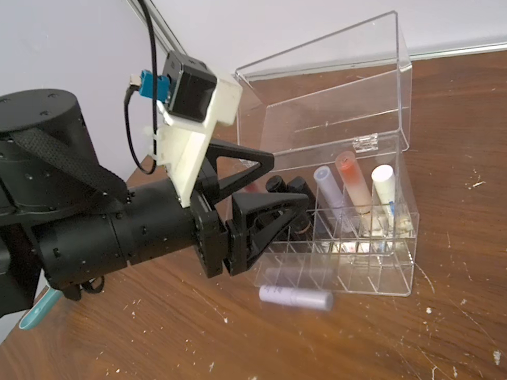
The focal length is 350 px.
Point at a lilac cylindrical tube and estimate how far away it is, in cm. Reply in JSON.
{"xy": [316, 299], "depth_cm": 35.4}
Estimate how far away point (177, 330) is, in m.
0.441
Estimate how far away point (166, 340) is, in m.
0.440
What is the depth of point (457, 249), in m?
0.327
